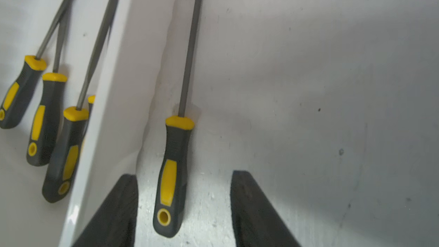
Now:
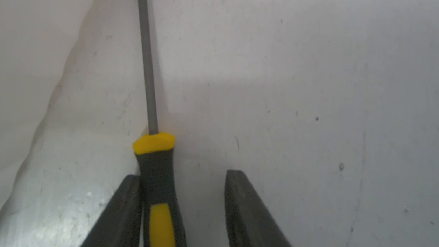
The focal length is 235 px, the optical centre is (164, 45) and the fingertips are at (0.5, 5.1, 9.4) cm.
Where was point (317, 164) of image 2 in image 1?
[317, 147]
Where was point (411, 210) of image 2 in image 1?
[410, 198]
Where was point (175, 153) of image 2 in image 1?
[198, 128]
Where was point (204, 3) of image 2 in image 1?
[226, 18]
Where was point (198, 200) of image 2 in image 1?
[219, 161]
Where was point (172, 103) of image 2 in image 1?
[202, 91]
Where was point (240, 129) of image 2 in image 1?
[252, 113]
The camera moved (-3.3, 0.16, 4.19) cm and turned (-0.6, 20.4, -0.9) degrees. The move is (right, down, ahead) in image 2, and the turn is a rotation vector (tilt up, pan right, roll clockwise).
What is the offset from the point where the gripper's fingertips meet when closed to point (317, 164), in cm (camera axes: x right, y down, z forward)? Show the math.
In image 1: (317, 147)
Lens distortion: small
Corrected for the turn = (317, 147) rotated by (0.6, -20.4, 0.9) degrees = (215, 132)
Parallax in x = 215 - 317 = -102 px
Pixels from centre = 215 - 164 = 51 px
Depth = (focal length · move right - pixels from centre · move ahead) / parallax = (235 · (-3.3) - 51 · 4.19) / (-102) = (-775.5 - 213.69) / (-102) = -989.19 / (-102) = 9.7 cm
Right of the camera ≈ 6.3 cm
Down from the camera ≈ 4.6 cm
Offset = (right, down, depth) - fingertips = (6.3, 4.6, 9.7) - (0.5, 5.1, 9.4) = (5.8, -0.5, 0.3) cm
Between the fingers? no
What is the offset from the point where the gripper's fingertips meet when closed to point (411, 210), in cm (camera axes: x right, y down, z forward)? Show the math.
In image 1: (410, 198)
Lens distortion: small
Corrected for the turn = (410, 198) rotated by (0.6, -20.4, 0.9) degrees = (276, 162)
Parallax in x = 276 - 411 = -135 px
Pixels from centre = 276 - 164 = 112 px
Depth = (focal length · move right - pixels from centre · move ahead) / parallax = (235 · (-3.3) - 112 · 4.19) / (-135) = (-775.5 - 469.28) / (-135) = -1244.78 / (-135) = 9.2 cm
Right of the camera ≈ 9.7 cm
Down from the camera ≈ 6.1 cm
Offset = (right, down, depth) - fingertips = (9.7, 6.1, 9.2) - (0.5, 5.1, 9.4) = (9.2, 1.0, -0.2) cm
Between the fingers? no
